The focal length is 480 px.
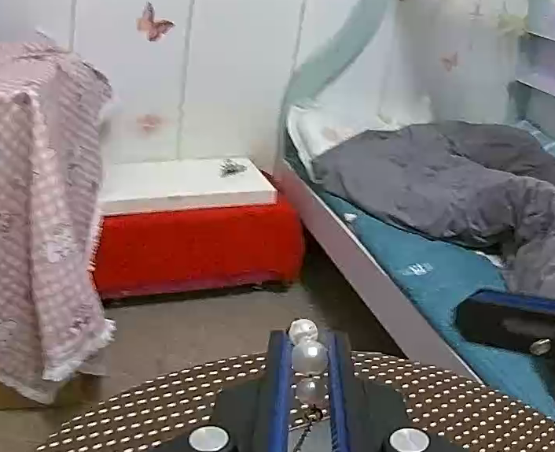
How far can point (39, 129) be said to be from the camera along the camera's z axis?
2.686 ft

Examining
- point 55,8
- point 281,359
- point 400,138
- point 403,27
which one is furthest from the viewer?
point 403,27

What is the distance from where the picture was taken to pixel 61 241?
0.88m

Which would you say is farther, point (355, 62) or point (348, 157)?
point (355, 62)

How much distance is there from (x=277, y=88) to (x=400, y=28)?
54.8cm

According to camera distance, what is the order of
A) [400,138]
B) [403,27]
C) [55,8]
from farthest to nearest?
[403,27]
[400,138]
[55,8]

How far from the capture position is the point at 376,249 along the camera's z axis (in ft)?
4.11

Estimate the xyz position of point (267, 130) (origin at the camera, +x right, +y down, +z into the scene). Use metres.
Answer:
(-0.038, -0.356, 1.790)

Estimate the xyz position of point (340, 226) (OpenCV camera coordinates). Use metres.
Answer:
(0.183, 0.001, 1.401)

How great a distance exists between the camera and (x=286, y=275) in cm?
169.7

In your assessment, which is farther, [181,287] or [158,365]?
[181,287]

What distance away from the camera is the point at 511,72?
79.15 inches

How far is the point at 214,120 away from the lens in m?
1.71

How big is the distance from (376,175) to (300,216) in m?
0.34

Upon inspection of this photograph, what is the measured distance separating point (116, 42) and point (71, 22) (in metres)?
0.17

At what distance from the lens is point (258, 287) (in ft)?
5.71

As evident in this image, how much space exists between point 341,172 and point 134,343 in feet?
2.73

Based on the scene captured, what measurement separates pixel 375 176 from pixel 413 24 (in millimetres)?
758

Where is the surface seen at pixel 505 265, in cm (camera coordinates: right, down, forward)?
(60.9, 10.7, 120.2)

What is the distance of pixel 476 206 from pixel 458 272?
201 millimetres

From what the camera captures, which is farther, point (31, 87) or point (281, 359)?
point (31, 87)

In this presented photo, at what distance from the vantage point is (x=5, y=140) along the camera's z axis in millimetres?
807

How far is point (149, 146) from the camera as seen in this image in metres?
1.67
